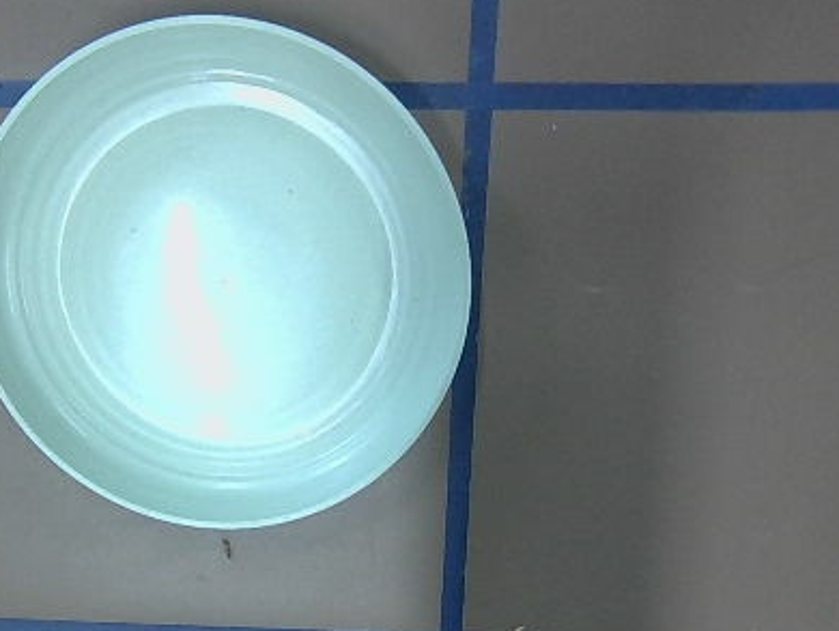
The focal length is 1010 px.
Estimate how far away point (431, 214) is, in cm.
37.9
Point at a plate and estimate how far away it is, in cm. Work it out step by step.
Location: (218, 250)
Edge pixels: (32, 87), (400, 456)
Size in pixels = sqrt((400 - 32)^2 + (456 - 87)^2) = 521 px
Physical size: about 19.6 cm
Distance = focal length * physical size / size in pixels = 1010 * 19.6 / 521 = 38.0 cm
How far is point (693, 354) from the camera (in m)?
0.408
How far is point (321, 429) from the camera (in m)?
0.416
